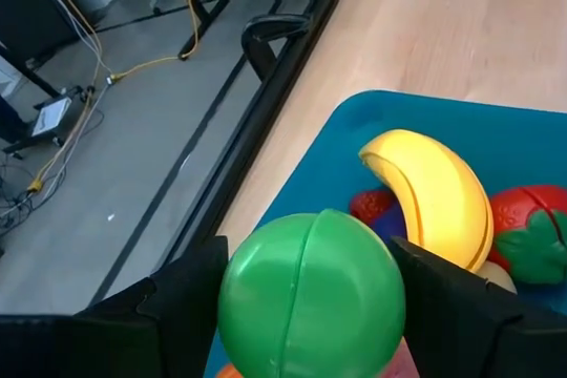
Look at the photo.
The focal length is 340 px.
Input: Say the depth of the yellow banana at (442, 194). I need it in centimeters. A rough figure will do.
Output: Around 14 centimeters
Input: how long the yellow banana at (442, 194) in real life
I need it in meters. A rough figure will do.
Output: Around 0.07 meters
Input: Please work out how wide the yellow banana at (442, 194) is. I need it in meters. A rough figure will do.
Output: Around 0.04 meters
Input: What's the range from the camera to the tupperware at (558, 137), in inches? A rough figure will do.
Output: Around 5 inches
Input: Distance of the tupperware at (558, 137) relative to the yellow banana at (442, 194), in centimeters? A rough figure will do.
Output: Around 5 centimeters
